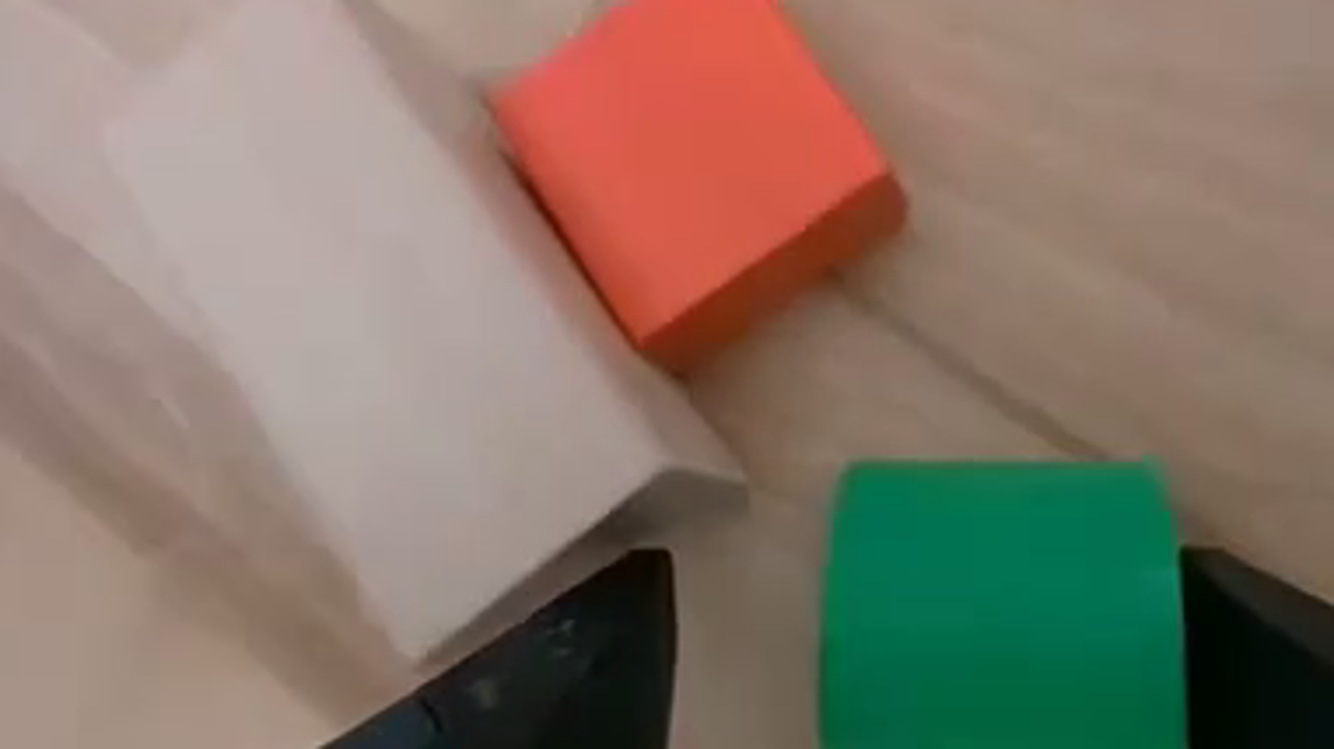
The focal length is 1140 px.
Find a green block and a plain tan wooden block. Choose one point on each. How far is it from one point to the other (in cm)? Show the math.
Green block: at (1003, 656), depth ≈ 9.0 cm
Plain tan wooden block: at (481, 435), depth ≈ 9.0 cm
Gap across the image ≈ 4.5 cm
Depth gap = 9.0 − 9.0 = 0.0 cm
Distance = √(gap across the image² + depth gap²) = √(4.5² + 0.0²) = 4.5 cm
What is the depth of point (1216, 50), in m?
0.111
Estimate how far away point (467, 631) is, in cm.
9.2
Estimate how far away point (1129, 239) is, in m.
0.111
